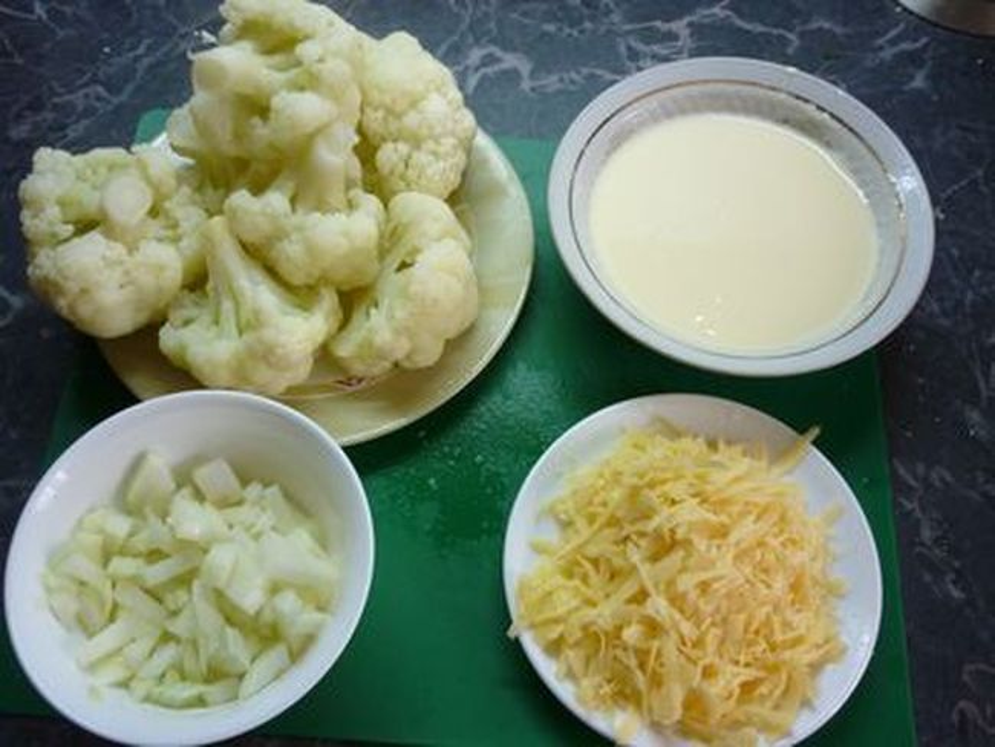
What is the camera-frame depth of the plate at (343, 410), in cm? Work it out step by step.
Opposite edges: (136, 397), (522, 182)
Physical span across the line of sight ≈ 24.0 cm
Span in pixels = √((522 - 136)² + (397 - 182)²) = 442 px
Focal length ≈ 950 px
Depth = focal length · physical span / span in pixels = 950 · 24.0 / 442 = 51.6 cm
